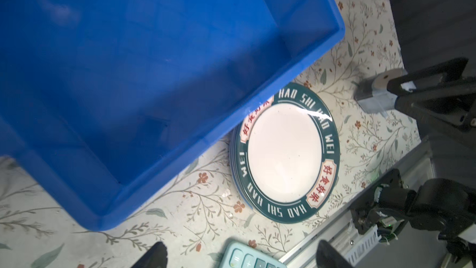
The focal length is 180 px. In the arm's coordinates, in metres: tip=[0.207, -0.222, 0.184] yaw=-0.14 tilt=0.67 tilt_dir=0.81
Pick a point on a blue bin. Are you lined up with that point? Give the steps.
Blue bin: at (122, 74)
Spot straight below the gripper: (185, 194)
Gap right in the picture ≈ -0.078 m
Gap up in the picture ≈ 0.142 m
Picture right, in the arm's axes = (cos(yaw), sin(yaw)) = (cos(-0.14), sin(-0.14)) = (0.990, -0.140)
Picture up, in the arm's axes = (-sin(yaw), cos(yaw)) = (0.140, 0.990)
Move = gap right × picture right + gap up × picture up = -0.078 × (0.990, -0.140) + 0.142 × (0.140, 0.990) = (-0.057, 0.151) m
New position = tip + move = (0.207, -0.222) + (-0.057, 0.151) = (0.150, -0.071) m
Length of the move = √((-0.057)² + 0.151²) = 0.161 m
Lined up (within 0.02 m)? 0.161 ≥ 0.02, so no
